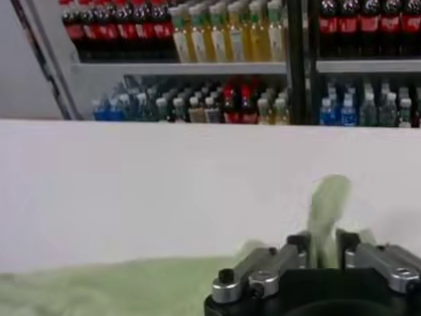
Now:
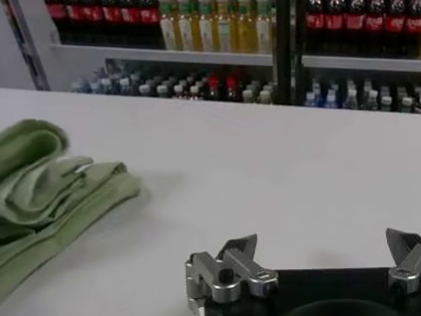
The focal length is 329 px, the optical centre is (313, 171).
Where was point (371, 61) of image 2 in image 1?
[388, 63]
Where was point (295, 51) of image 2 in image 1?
[309, 57]
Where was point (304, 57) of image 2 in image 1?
[318, 62]
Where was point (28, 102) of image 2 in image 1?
[43, 133]
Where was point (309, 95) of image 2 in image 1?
[325, 101]
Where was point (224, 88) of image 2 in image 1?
[239, 98]
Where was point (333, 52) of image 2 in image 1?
[348, 55]
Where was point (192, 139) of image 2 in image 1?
[202, 169]
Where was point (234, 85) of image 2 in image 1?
[249, 94]
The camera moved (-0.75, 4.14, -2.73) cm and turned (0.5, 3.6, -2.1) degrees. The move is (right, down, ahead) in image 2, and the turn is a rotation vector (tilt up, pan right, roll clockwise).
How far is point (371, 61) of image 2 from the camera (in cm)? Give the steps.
In image 1: (388, 63)
Lens distortion: small
With the camera's turn undone = (388, 63) rotated by (-0.5, -3.6, 2.1) degrees = (370, 70)
Parallax in y = 70 − 61 = 9 px, too small to triangulate
Depth by eye ≈ 118.3 cm
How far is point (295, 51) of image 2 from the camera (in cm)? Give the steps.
In image 1: (309, 57)
Lens distortion: small
With the camera's turn undone = (309, 57) rotated by (-0.5, -3.6, 2.1) degrees = (292, 59)
Parallax in y = 59 − 51 = 8 px, too small to triangulate
Depth by eye ≈ 115.5 cm
